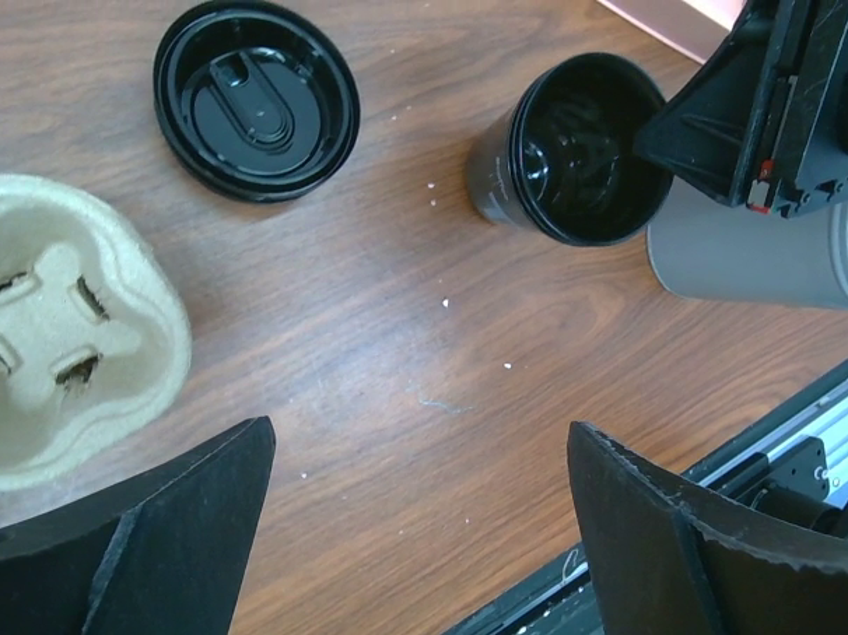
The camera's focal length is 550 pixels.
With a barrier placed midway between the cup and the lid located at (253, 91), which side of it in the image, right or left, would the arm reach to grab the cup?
right
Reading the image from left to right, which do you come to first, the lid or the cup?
the lid
